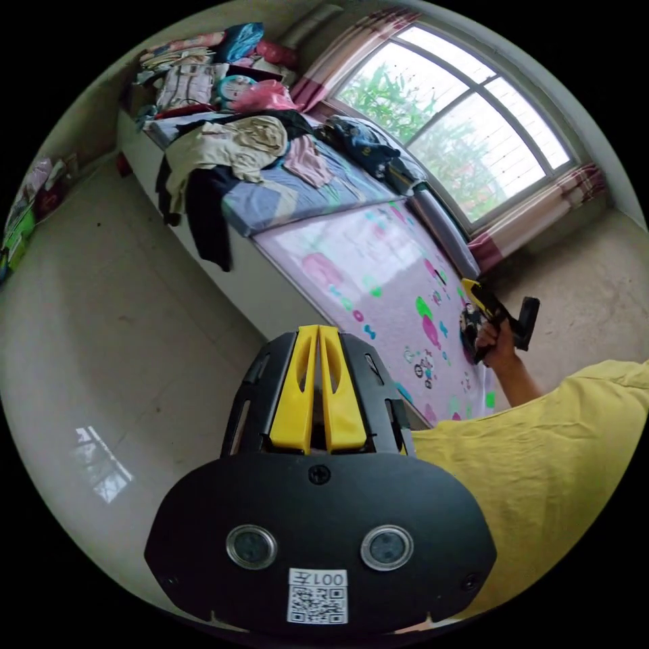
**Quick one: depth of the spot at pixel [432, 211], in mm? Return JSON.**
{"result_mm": 1540}

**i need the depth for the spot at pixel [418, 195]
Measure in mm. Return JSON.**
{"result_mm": 1514}

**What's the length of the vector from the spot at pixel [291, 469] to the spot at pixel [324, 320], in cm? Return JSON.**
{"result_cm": 52.1}

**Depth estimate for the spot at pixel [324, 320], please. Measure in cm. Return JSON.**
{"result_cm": 56.4}

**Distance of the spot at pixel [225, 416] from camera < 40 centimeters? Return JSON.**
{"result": false}

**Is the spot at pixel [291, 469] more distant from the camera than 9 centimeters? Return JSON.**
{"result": false}

